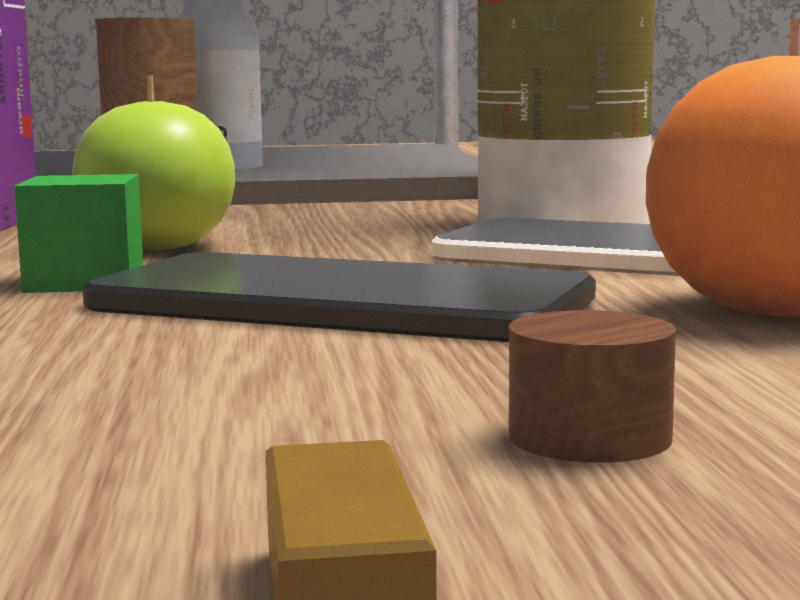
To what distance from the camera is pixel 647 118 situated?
0.53 meters

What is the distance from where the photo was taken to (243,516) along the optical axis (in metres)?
0.21

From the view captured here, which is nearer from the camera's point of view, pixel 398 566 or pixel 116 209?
pixel 398 566

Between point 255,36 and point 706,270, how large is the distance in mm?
440

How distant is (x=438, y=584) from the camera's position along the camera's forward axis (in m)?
0.18

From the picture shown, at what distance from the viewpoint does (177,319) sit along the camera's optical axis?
0.36m

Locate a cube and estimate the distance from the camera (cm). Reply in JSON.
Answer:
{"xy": [76, 229], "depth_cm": 40.7}

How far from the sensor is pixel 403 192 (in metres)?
0.66

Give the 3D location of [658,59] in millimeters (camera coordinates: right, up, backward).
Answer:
(772, 718, -3735)

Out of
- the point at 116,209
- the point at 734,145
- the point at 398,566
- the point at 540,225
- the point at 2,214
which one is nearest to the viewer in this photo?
the point at 398,566

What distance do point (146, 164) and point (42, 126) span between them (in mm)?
4396

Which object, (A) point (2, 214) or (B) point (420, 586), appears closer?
(B) point (420, 586)

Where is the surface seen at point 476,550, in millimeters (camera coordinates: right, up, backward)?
(12, -38, -192)

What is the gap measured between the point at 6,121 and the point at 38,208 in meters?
0.18

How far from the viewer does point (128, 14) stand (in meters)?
4.41

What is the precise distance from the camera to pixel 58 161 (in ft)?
2.60

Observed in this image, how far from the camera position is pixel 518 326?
0.24m

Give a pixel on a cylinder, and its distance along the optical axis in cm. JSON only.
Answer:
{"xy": [591, 385], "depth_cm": 23.0}

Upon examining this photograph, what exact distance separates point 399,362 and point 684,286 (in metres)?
0.14
